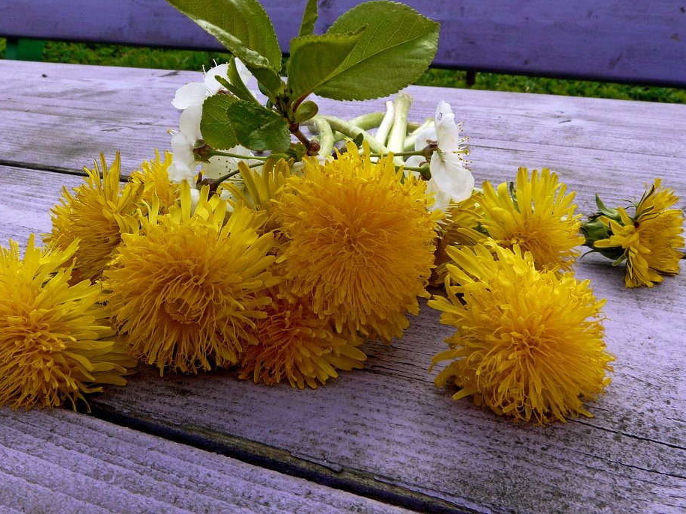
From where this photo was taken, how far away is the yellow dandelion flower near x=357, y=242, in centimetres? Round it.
23

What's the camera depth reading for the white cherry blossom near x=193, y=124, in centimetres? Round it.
25

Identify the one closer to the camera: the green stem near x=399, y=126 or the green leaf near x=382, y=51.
green leaf

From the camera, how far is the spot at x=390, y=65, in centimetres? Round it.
24

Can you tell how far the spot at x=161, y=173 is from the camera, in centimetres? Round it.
26

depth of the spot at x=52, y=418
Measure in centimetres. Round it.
23

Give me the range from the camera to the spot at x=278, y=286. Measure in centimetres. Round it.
23

